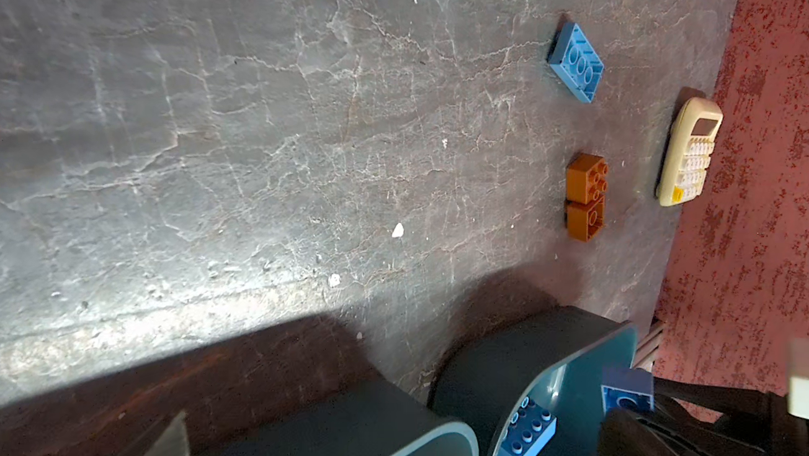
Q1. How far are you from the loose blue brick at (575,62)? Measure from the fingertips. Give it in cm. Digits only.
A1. 30.6

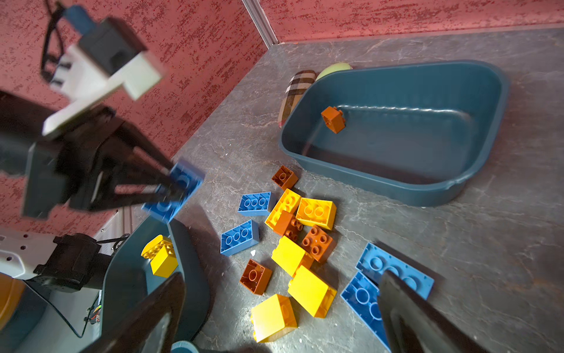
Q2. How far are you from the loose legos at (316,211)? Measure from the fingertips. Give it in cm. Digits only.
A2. 18.6

